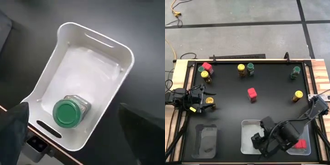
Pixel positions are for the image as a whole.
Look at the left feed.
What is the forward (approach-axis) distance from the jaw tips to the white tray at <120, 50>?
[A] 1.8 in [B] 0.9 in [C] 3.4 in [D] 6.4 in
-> [D] 6.4 in
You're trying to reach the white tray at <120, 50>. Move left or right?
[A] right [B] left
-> [A] right
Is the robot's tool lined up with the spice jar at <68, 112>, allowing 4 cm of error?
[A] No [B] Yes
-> [A] No
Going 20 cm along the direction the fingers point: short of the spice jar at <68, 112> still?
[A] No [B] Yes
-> [A] No
